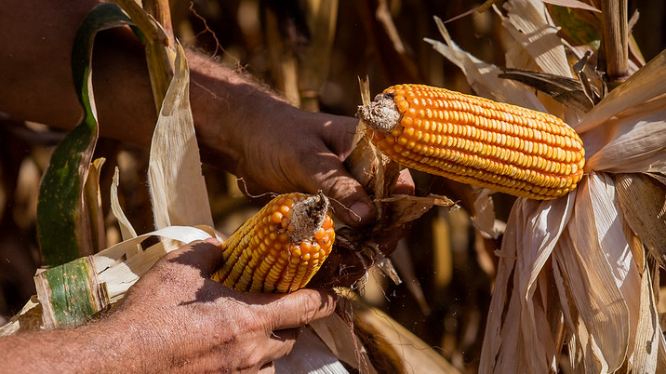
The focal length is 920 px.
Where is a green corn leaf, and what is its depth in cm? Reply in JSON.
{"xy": [75, 158], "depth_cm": 70.2}
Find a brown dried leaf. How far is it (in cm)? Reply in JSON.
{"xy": [554, 87], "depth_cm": 70.4}
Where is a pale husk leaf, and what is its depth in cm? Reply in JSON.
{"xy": [598, 304], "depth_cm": 67.5}
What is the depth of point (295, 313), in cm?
65.8
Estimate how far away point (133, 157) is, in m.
0.929
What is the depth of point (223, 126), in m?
0.801
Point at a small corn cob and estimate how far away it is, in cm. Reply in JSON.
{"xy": [476, 140], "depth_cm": 62.0}
